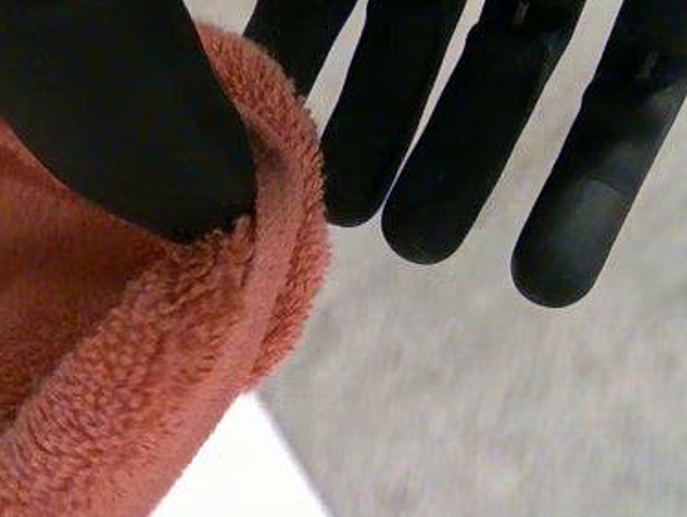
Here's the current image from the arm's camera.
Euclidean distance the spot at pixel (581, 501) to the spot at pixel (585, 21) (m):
0.439
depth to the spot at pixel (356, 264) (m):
0.739
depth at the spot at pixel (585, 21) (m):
0.683
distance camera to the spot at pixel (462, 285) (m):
0.694
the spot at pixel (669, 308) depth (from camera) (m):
0.621
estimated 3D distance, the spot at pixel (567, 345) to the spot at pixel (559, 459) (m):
0.101
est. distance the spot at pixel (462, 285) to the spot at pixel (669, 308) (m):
0.182
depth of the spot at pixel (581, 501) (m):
0.628
